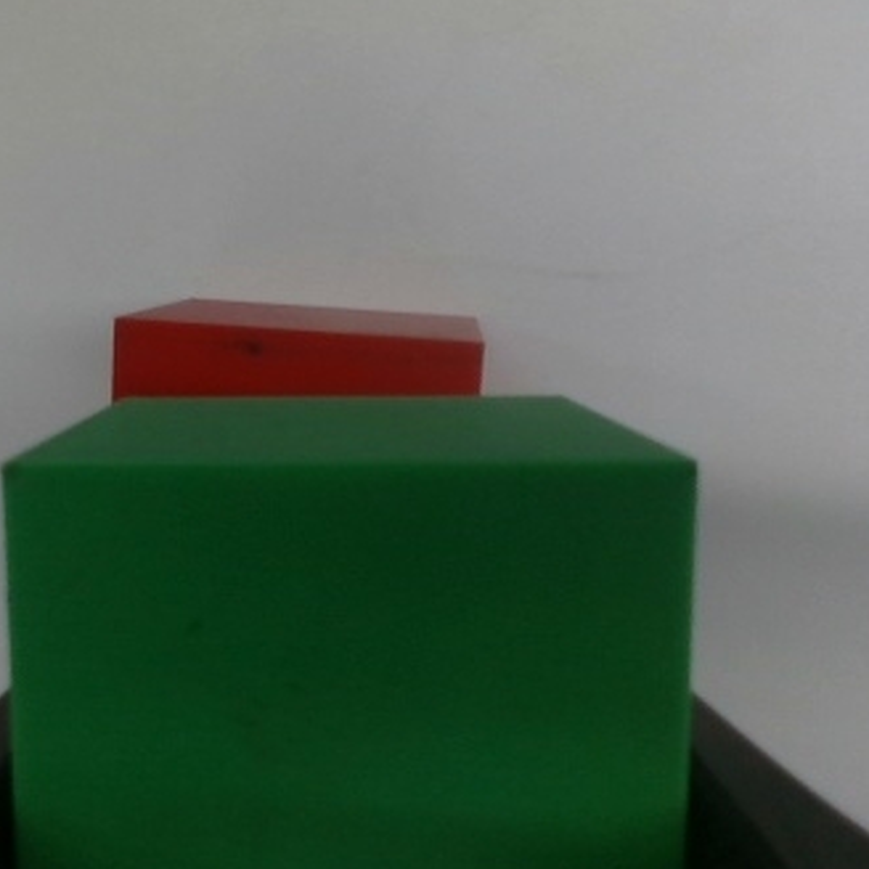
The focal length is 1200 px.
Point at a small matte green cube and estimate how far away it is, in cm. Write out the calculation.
Position in the image: (351, 647)
Endpoints: (11, 659), (690, 659)
Size in the image = 690 − 11 = 679 px
Real size ≈ 5.3 cm
Depth = focal length × real size / size in the image = 1200 × 5.3 / 679 = 9.4 cm
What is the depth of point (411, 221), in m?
0.205
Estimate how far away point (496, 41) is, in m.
0.199
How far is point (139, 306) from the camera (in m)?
0.211
